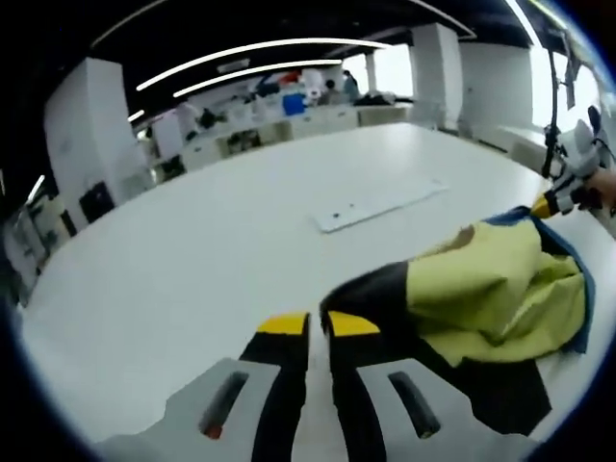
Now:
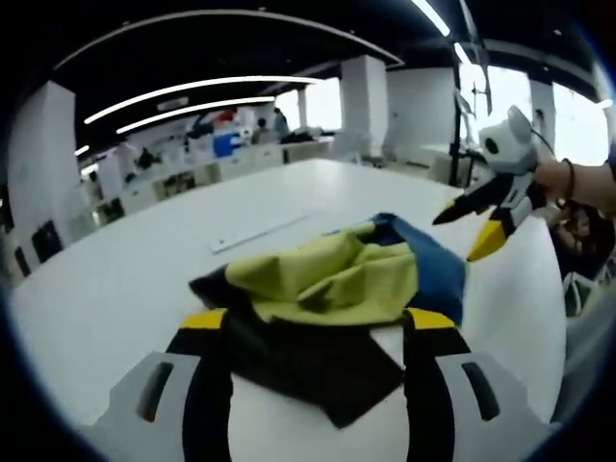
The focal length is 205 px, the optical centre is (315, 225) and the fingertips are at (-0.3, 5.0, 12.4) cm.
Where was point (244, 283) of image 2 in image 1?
[431, 310]
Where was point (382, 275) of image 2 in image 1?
[563, 297]
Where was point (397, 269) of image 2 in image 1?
[573, 291]
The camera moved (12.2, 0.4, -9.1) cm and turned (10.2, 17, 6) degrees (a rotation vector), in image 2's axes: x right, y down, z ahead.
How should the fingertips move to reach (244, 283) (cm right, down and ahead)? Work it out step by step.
Match in image 1: (431, 310)
Lens distortion: too large to triangulate
Depth by eye ≈ 21.1 cm
Right of the camera ≈ -7.8 cm
Down from the camera ≈ 6.4 cm
From the fingertips = (right, down, depth) - fingertips = (-7.8, 6.4, 21.1) - (-0.3, 5.0, 12.4) = (-7.5, 1.4, 8.7) cm
Between the fingers? no
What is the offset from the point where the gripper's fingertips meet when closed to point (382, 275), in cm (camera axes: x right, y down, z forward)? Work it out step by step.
Match in image 1: (563, 297)
Lens distortion: too large to triangulate
Depth by eye ≈ 19.9 cm
Right of the camera ≈ 6.9 cm
Down from the camera ≈ 5.2 cm
From the fingertips = (right, down, depth) - fingertips = (6.9, 5.2, 19.9) - (-0.3, 5.0, 12.4) = (7.2, 0.2, 7.5) cm
Between the fingers? no
